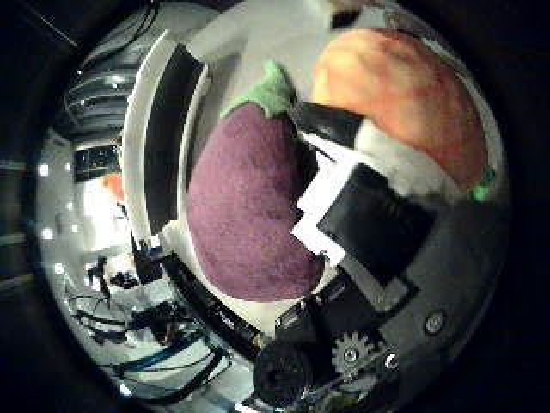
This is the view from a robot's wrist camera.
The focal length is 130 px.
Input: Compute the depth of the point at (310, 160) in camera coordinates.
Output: Around 96 millimeters
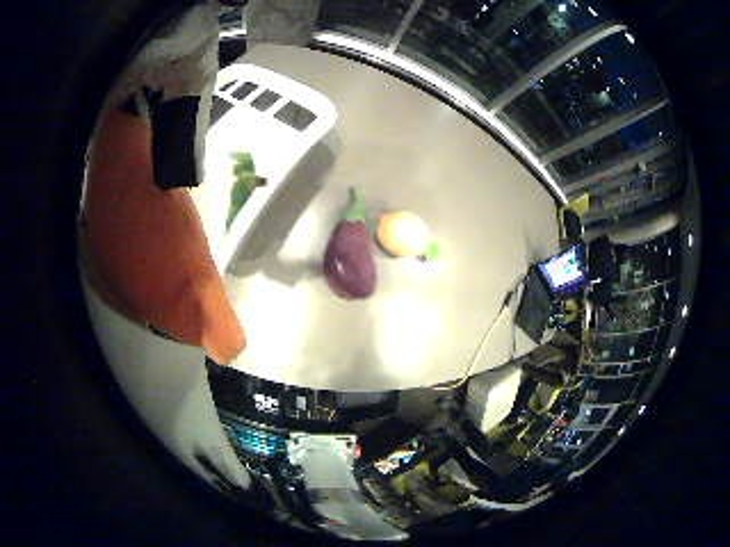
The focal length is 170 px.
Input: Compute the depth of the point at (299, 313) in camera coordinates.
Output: Around 278 millimeters
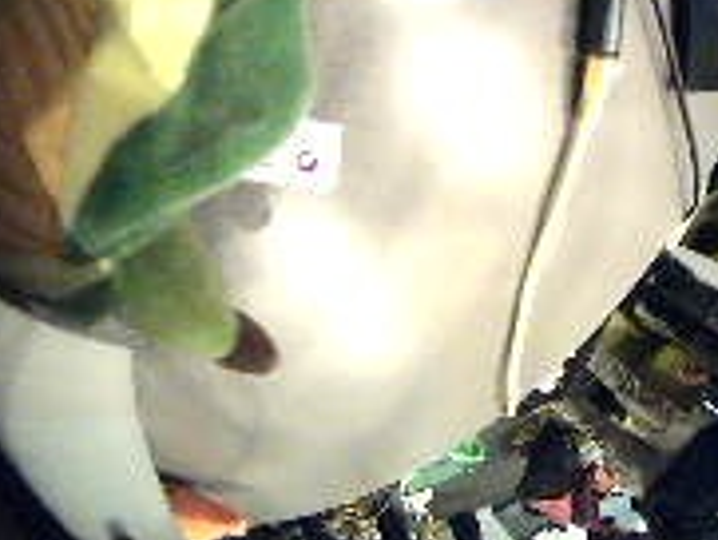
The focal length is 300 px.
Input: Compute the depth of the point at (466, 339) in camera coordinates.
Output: Around 160 millimeters
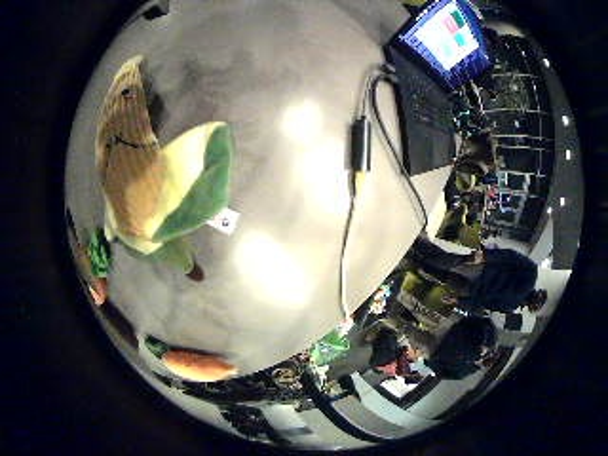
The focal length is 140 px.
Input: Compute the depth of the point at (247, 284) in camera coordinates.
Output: Around 125 millimeters
